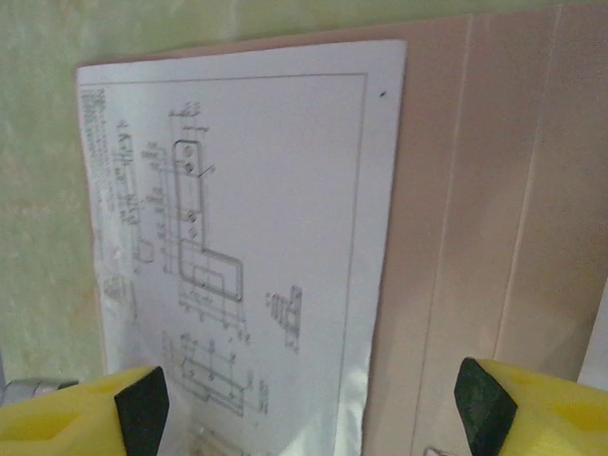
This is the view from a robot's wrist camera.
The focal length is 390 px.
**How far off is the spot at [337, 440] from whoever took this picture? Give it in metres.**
The camera is separated from the spot at [337, 440] by 0.161 m.

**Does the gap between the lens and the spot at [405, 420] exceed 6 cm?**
Yes

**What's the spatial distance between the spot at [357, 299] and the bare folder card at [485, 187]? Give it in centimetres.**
The straight-line distance between the spot at [357, 299] and the bare folder card at [485, 187] is 5.9 cm.

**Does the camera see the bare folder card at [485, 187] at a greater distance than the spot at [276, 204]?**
No

